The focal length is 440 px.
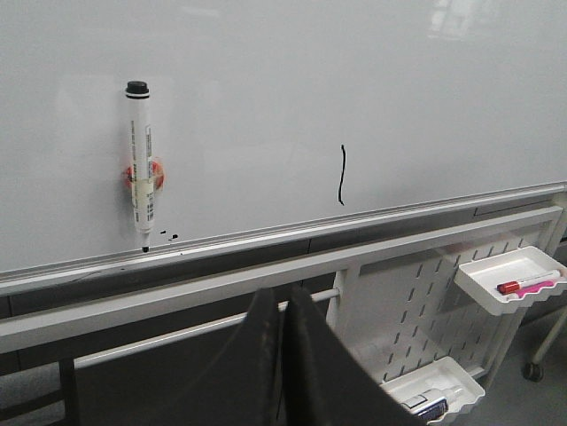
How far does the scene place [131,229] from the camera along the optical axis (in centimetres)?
36.0

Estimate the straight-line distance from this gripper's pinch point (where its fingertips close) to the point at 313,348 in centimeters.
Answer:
3.3

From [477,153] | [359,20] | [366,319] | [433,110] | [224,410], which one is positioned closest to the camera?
[224,410]

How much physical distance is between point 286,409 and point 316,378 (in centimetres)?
2.7

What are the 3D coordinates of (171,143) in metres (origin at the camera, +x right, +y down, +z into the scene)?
(-0.088, -0.041, 0.344)

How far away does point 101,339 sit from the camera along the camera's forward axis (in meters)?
0.397

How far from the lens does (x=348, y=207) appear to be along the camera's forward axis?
0.481m

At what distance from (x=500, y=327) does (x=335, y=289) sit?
0.505 meters

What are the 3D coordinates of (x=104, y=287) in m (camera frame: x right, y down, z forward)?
(-0.154, 0.079, 0.376)

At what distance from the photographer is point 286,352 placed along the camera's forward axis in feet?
0.326

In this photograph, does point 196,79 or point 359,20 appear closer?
point 196,79

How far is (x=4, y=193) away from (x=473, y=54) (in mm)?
455

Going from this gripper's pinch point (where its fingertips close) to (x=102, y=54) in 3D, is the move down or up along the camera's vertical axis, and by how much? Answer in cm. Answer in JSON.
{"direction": "up", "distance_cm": 12.5}

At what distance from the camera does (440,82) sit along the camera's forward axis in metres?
0.467

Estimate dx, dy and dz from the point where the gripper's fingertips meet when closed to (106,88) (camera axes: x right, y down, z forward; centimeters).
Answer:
(-12.1, -10.6, 18.5)

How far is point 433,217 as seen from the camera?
1.920 ft

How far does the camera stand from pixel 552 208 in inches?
29.16

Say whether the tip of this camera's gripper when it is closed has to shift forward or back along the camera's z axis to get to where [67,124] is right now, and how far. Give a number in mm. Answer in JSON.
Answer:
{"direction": "forward", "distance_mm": 182}

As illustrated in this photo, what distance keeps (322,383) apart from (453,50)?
1.491 ft

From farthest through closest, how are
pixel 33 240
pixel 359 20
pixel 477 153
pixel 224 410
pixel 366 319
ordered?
1. pixel 366 319
2. pixel 477 153
3. pixel 359 20
4. pixel 33 240
5. pixel 224 410

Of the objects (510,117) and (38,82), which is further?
(510,117)

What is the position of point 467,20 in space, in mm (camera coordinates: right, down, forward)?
(186, -176, 446)

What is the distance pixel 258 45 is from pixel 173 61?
6.9 cm

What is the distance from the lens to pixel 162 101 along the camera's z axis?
32.5 cm

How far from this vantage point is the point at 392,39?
16.05 inches

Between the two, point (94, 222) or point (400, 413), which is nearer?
point (400, 413)

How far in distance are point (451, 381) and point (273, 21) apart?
0.690m
